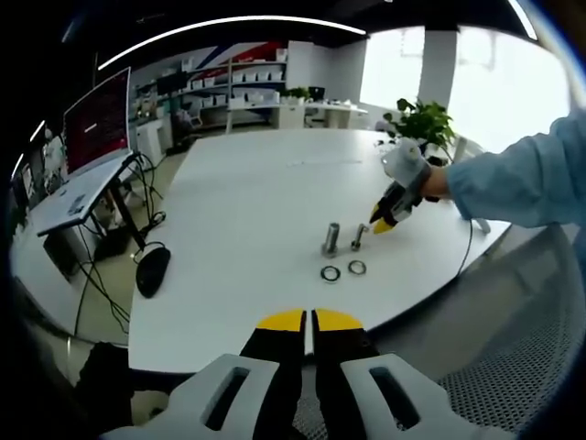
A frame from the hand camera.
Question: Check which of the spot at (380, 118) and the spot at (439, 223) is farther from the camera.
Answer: The spot at (380, 118).

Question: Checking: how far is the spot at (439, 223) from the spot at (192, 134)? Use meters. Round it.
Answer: 4.9 m.

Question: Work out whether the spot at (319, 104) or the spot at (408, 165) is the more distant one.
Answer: The spot at (319, 104).

